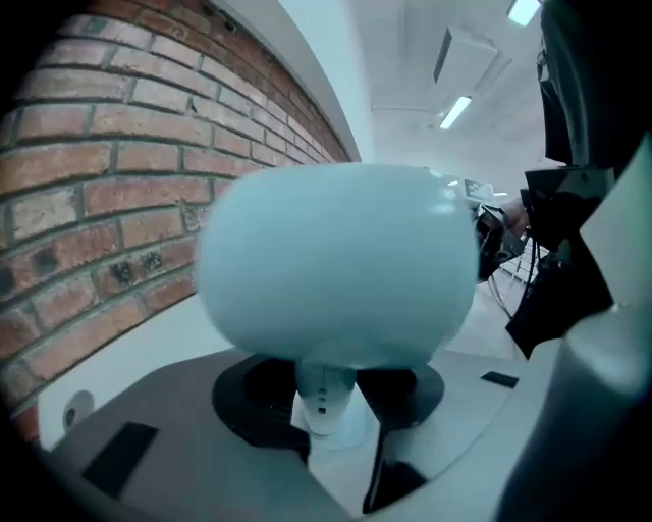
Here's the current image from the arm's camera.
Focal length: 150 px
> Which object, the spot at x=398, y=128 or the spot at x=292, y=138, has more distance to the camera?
the spot at x=398, y=128
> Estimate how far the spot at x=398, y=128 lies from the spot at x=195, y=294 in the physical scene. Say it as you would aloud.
three hundred forty-nine centimetres
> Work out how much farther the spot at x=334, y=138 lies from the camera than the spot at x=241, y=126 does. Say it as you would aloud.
sixty-five centimetres
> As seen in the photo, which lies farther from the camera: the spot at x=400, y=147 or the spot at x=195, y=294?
the spot at x=400, y=147
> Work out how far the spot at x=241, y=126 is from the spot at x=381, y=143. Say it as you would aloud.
three hundred sixteen centimetres
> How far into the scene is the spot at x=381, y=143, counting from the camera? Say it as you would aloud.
two hundred forty-five centimetres
